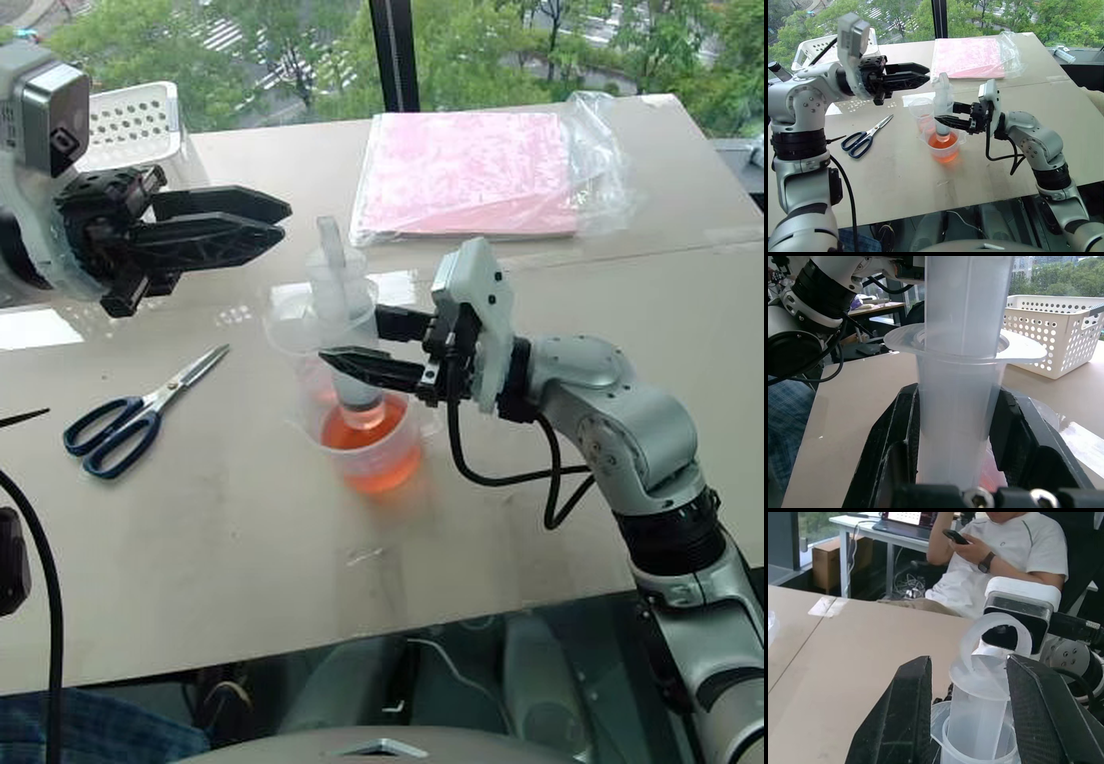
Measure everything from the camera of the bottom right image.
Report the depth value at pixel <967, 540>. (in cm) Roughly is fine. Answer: About 101 centimeters
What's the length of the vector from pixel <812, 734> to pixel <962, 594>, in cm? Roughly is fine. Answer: About 75 centimeters
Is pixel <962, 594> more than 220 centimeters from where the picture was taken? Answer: Nope
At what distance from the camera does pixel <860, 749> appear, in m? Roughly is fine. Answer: About 0.06 meters
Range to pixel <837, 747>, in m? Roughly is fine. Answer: About 0.34 meters
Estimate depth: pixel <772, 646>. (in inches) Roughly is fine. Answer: About 19 inches
